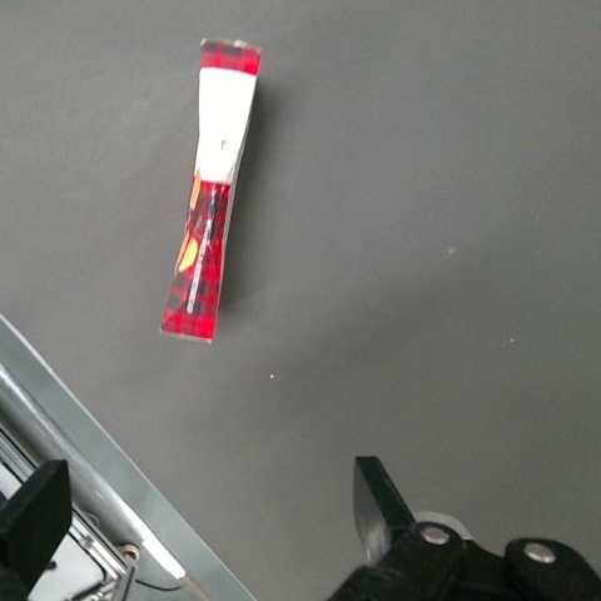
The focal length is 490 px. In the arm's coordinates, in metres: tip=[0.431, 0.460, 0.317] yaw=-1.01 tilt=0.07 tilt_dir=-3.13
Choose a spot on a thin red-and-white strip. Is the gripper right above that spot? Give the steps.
Thin red-and-white strip: pixel (209, 190)
Going straight down, the gripper lands at: (241, 287)
Error right in the picture: about -0.018 m
Error up in the picture: about 0.090 m
Picture right, in the arm's axes = (cos(yaw), sin(yaw)) = (cos(-1.01), sin(-1.01)) = (0.532, -0.847)
Picture up, in the arm's axes = (-sin(yaw), cos(yaw)) = (0.847, 0.532)
Move = error right * picture right + error up * picture up = -0.018 * (0.532, -0.847) + 0.090 * (0.847, 0.532) = (0.067, 0.063) m
New position = tip + move = (0.431, 0.460) + (0.067, 0.063) = (0.498, 0.523) m
Distance to move = sqrt(0.067^2 + 0.063^2) = 0.092 m
Lined up (within 0.02 m)? 0.092 >= 0.02, so no
